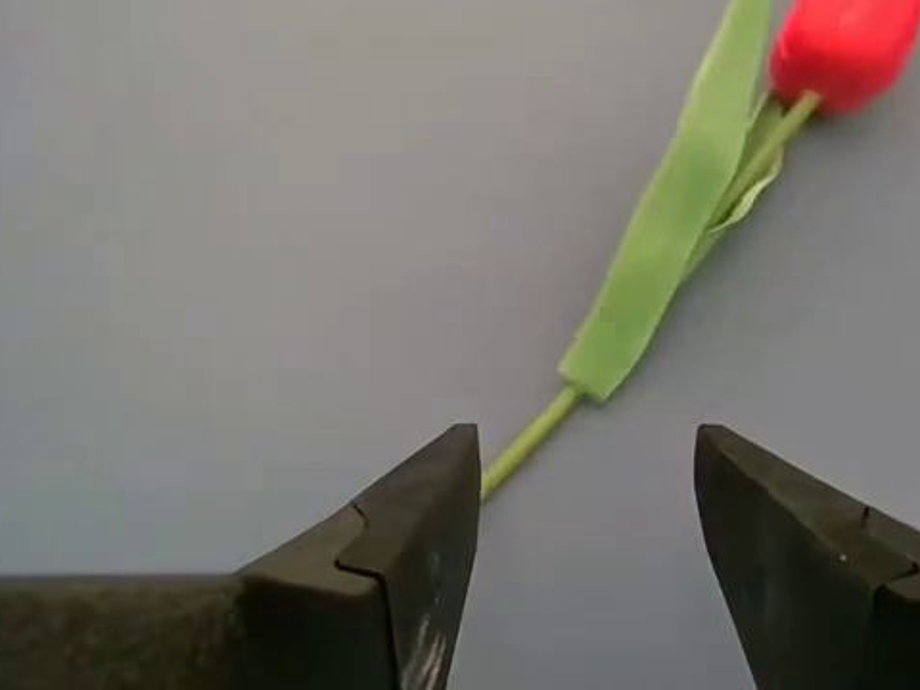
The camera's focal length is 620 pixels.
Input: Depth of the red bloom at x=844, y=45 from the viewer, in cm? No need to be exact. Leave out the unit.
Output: 16
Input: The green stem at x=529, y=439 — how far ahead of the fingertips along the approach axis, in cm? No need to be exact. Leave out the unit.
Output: 3
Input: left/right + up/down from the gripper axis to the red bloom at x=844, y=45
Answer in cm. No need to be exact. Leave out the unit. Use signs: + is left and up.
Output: -7, 7
